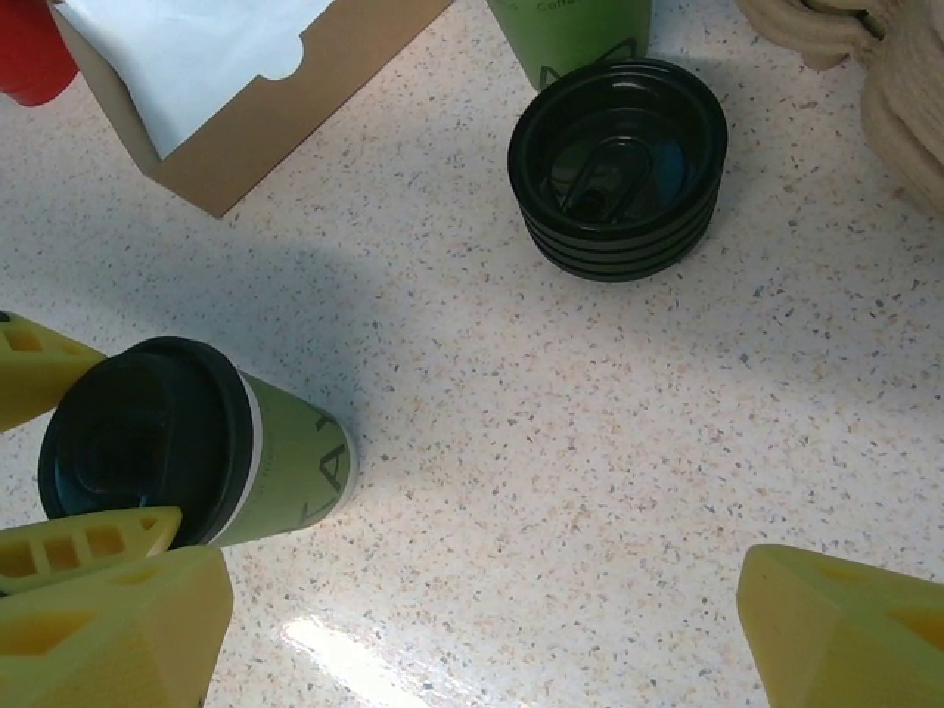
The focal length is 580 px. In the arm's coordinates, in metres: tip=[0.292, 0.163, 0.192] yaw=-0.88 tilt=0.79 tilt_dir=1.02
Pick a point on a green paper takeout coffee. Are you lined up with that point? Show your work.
Green paper takeout coffee: pixel (288, 466)
Where the gripper would land if lowered straight down: (607, 540)
Gap right in the image ≈ -0.117 m
Gap up in the image ≈ 0.031 m
Image right, in the arm's axes = (cos(yaw), sin(yaw)) = (cos(-0.88), sin(-0.88)) = (0.637, -0.771)
Image up, in the arm's axes = (-sin(yaw), cos(yaw)) = (0.771, 0.637)
Move = gap right × image right + gap up × image up = -0.117 × (0.637, -0.771) + 0.031 × (0.771, 0.637) = (-0.051, 0.110) m
Goal = tip + move = (0.292, 0.163) + (-0.051, 0.110) = (0.241, 0.273) m
Distance to move = √((-0.051)² + 0.110²) = 0.121 m
Lined up (within 0.02 m)? 0.121 ≥ 0.02, so no
